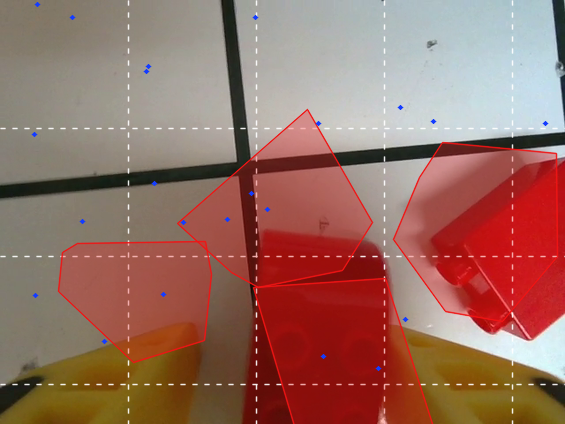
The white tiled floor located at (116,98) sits 0.09 metres from the camera.
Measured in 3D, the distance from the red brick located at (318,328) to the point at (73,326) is 0.07 metres.
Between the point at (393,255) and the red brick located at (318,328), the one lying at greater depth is the point at (393,255).
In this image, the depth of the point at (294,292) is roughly 0.08 metres.
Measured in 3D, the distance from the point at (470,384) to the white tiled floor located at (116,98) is 0.11 metres.
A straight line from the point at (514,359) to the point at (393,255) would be 0.05 metres long.
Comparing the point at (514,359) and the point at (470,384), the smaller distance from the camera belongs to the point at (470,384).
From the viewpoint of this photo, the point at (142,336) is 0.08 metres away.
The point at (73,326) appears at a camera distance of 0.09 metres.
